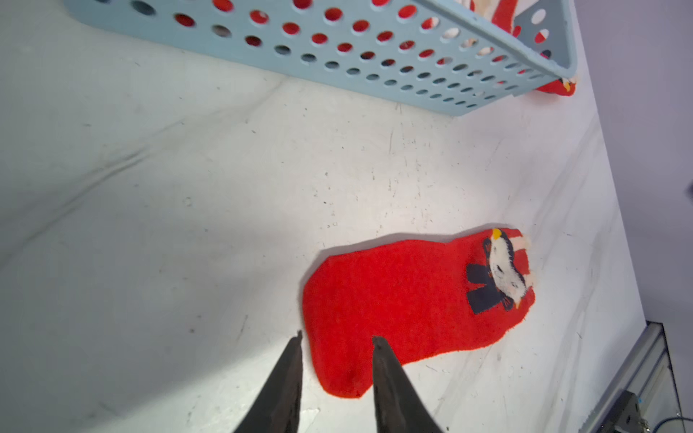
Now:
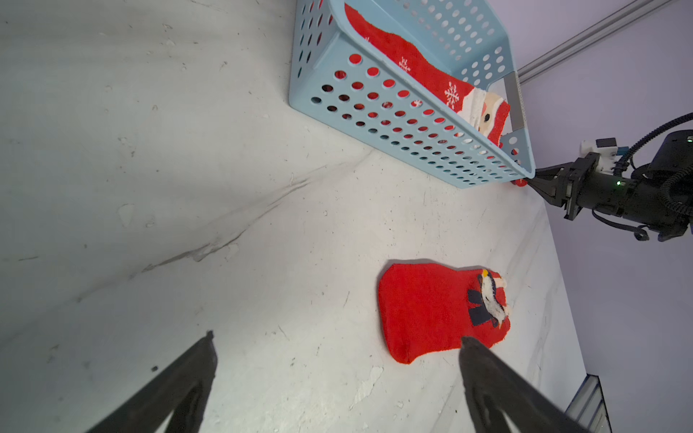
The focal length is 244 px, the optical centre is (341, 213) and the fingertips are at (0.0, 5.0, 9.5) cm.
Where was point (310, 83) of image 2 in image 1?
out of view
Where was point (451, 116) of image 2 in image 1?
out of view
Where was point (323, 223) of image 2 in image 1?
[184, 220]
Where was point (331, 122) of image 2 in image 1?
[189, 42]
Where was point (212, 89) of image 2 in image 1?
out of view
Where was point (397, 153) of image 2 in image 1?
[333, 78]
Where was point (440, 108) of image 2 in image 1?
out of view
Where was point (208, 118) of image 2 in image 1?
out of view
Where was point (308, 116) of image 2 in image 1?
[134, 38]
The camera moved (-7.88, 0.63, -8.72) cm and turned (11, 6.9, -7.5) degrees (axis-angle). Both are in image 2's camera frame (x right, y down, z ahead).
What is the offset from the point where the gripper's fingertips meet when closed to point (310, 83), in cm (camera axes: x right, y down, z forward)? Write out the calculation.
Same point in image 1: out of view, so can't triangulate
Estimated depth ≈ 17.1 cm
Right of the camera ≈ -2.2 cm
Down from the camera ≈ -8.5 cm
Offset = (right, down, depth) - fingertips = (-2.2, -8.5, 17.1) - (0.0, 5.0, 9.5) = (-2.2, -13.5, 7.6) cm
Would closing now pinch that exact spot? no
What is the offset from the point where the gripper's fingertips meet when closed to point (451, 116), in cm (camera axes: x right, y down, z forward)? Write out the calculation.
Same point in image 1: out of view, so can't triangulate
Estimated depth ≈ 18.5 cm
Right of the camera ≈ 8.4 cm
Down from the camera ≈ -6.9 cm
Offset = (right, down, depth) - fingertips = (8.4, -6.9, 18.5) - (0.0, 5.0, 9.5) = (8.4, -11.9, 9.0) cm
Would closing now pinch that exact spot? no
